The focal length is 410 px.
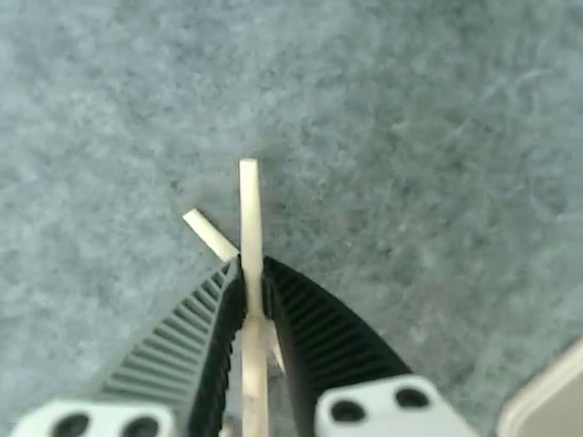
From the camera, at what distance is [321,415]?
7.0cm

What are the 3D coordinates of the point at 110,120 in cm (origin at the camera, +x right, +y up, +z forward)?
(-5.1, 2.8, 12.4)

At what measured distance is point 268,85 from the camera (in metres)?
0.124

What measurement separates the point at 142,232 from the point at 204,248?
0.020m

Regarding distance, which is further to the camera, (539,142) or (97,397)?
(539,142)

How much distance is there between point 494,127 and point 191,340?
0.111 meters

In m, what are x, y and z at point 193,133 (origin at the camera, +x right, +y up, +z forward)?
(-0.027, 0.025, 0.126)

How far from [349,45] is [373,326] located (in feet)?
0.313

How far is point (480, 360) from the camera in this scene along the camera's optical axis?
0.157 meters

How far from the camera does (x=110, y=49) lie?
0.118 meters

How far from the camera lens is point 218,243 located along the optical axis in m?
0.135

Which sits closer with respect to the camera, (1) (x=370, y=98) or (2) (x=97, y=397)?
(2) (x=97, y=397)

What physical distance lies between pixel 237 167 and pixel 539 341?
131 millimetres

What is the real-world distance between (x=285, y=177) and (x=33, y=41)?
8.1cm

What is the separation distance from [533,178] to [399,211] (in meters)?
0.045

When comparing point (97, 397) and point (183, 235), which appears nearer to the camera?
point (97, 397)

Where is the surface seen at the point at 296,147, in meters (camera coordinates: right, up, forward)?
(0.004, 0.021, 0.130)

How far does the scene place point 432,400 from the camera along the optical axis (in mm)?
73

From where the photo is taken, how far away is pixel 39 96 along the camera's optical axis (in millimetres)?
120

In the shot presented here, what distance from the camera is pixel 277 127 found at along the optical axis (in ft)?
0.418

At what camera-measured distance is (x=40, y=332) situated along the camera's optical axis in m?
0.142
